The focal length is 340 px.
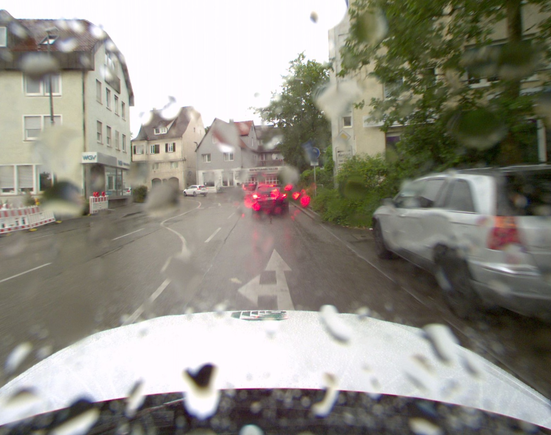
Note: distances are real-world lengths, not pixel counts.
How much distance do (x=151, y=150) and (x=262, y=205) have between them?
153ft

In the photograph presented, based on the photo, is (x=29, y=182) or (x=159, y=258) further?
(x=29, y=182)

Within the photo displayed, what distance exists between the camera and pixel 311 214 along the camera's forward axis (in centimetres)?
1469

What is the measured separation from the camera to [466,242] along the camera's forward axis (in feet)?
11.7

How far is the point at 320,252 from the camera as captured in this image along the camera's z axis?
7637 mm

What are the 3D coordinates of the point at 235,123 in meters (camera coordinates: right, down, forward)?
(-7.14, -16.15, 57.02)

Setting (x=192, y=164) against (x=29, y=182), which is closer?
(x=29, y=182)

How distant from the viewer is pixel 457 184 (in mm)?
3389

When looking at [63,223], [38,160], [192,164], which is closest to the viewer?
[63,223]

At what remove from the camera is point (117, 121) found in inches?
1017

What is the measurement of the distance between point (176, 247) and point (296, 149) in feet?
58.3

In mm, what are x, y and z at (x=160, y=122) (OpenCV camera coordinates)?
(-20369, -16407, 57061)

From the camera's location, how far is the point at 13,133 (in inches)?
765

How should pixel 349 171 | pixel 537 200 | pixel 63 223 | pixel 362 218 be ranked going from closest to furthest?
pixel 537 200, pixel 362 218, pixel 349 171, pixel 63 223

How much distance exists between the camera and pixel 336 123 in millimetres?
22801

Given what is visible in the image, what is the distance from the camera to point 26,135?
19733mm

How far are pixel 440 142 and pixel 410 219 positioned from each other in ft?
18.0

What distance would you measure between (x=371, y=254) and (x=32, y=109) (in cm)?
2218

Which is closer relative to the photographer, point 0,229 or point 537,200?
point 537,200

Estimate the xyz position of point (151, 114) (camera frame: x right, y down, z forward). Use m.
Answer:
(-23.16, -18.67, 59.70)

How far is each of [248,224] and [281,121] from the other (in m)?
21.3

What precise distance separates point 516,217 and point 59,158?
23.1 meters

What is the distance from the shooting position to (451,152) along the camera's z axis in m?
8.55
